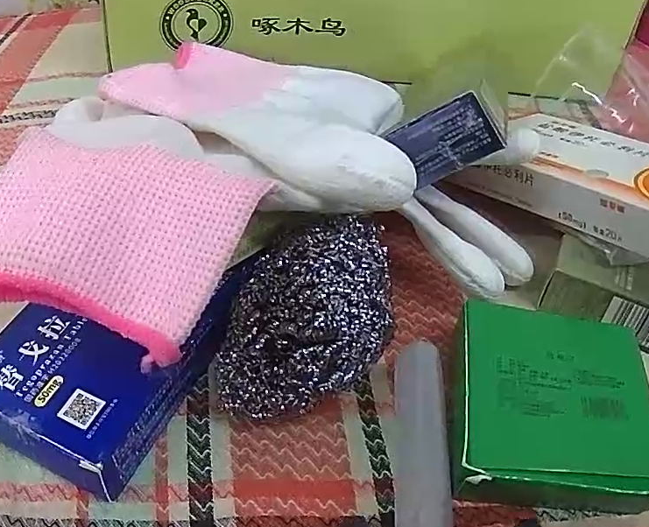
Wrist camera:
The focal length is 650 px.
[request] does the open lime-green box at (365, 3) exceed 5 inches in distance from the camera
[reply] Yes.
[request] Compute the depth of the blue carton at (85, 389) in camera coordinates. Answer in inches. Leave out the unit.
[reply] 6.5
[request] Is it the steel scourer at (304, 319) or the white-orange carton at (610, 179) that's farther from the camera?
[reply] white-orange carton
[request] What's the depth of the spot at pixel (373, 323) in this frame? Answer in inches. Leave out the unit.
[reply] 7.1
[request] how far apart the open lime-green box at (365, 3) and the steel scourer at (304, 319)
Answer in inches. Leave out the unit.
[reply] 7.7
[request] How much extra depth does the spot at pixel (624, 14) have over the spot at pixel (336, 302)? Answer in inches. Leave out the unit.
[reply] 5.0
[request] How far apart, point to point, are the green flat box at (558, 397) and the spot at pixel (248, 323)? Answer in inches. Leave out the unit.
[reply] 3.6
